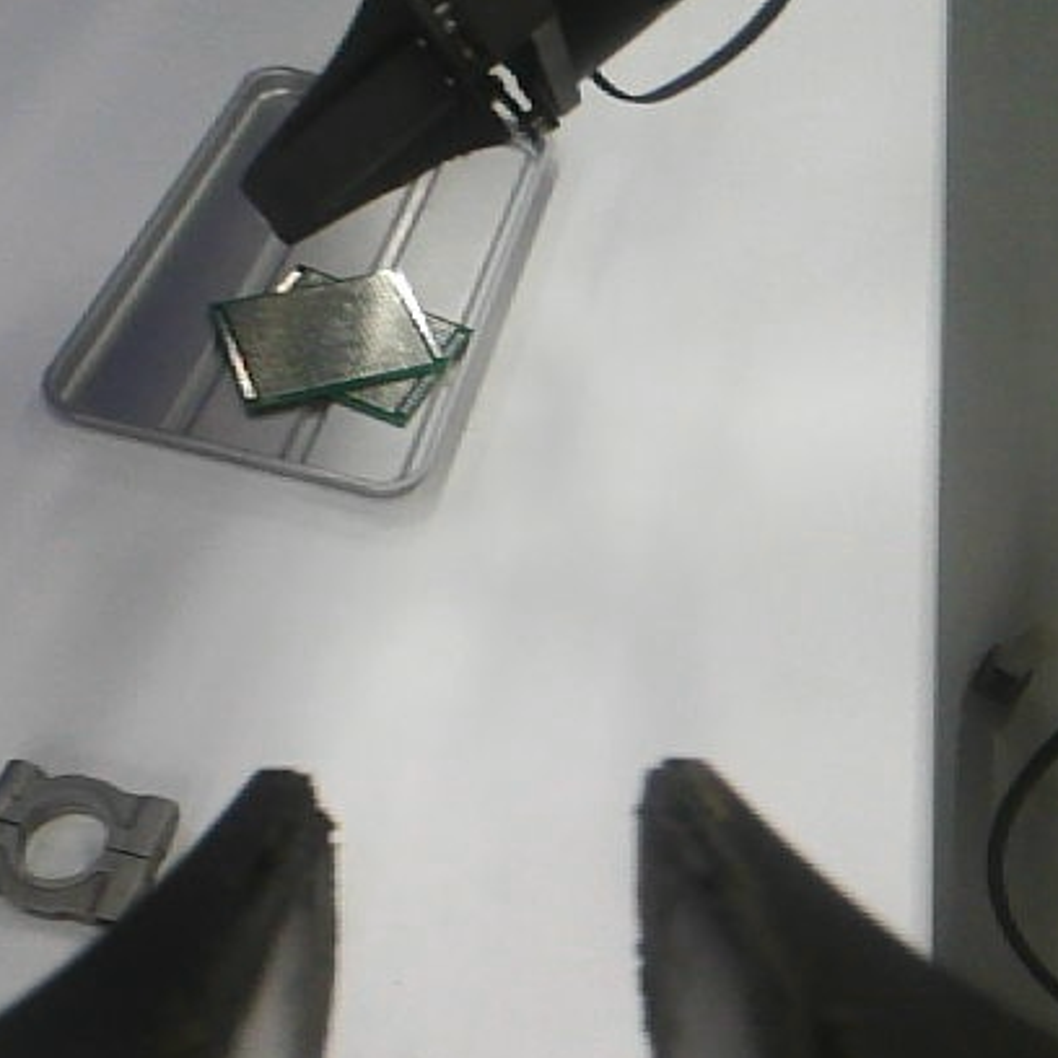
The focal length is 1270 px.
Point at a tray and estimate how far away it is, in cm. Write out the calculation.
Position in the image: (138, 369)
Edges: (141, 232), (492, 341)
Span in the image = sqrt((492 - 141)^2 + (341 - 232)^2) = 368 px
Physical span: about 15.2 cm
Distance = focal length * physical span / span in the image = 1270 * 15.2 / 368 = 52.5 cm
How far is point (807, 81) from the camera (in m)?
0.643
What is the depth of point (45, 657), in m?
0.405
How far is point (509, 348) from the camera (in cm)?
50.8
